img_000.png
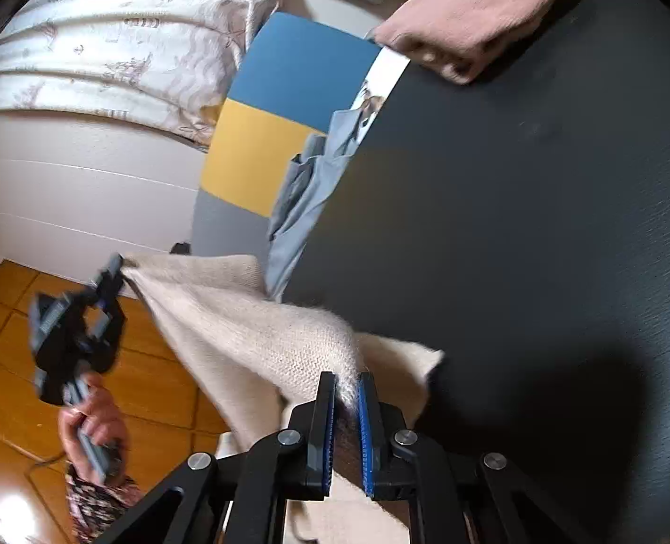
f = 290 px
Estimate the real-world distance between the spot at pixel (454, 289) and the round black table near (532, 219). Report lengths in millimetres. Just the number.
77
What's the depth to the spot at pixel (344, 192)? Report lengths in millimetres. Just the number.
471
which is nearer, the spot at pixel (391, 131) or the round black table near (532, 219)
round black table near (532, 219)
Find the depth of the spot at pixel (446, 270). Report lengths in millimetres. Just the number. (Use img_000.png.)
209
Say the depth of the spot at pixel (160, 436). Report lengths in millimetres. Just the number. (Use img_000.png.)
992
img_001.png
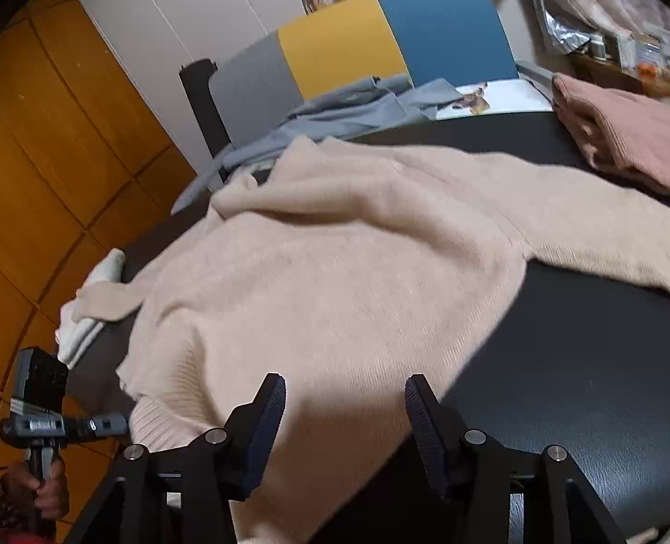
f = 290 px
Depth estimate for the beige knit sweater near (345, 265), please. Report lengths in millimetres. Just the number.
237
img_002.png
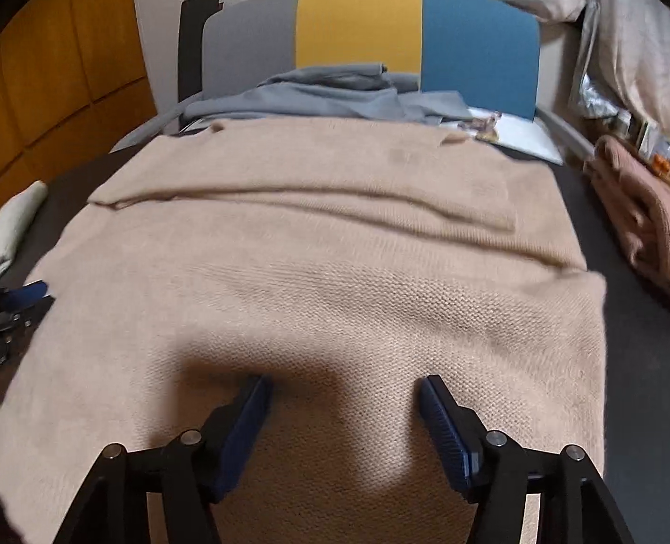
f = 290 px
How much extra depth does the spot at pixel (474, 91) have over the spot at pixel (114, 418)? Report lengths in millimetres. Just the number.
580
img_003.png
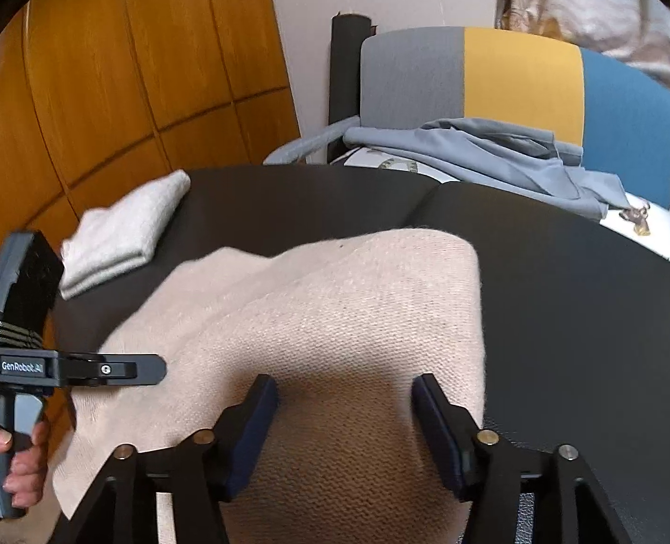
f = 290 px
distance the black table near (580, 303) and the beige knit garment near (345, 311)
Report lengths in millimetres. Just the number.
218
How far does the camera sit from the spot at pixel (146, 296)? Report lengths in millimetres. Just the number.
306
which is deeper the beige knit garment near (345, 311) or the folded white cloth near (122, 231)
folded white cloth
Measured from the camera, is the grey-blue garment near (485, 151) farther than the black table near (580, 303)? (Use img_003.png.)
yes
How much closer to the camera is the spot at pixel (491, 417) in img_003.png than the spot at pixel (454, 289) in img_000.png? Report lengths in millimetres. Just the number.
55
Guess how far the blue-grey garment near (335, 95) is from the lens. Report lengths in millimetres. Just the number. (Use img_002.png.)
653
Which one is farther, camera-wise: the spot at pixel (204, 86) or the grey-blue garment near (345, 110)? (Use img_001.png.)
spot at pixel (204, 86)
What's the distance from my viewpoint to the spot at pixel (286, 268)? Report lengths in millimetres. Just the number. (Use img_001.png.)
254
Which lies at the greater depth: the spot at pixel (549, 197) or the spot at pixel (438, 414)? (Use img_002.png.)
spot at pixel (549, 197)
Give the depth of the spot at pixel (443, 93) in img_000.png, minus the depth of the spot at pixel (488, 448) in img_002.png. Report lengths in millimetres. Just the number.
211
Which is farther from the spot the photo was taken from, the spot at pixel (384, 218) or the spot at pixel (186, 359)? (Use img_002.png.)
spot at pixel (384, 218)
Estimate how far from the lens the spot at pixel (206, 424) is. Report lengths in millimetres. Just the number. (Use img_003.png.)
117
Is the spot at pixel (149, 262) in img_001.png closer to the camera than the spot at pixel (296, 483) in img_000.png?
no
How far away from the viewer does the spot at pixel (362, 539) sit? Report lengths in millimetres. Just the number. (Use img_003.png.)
69
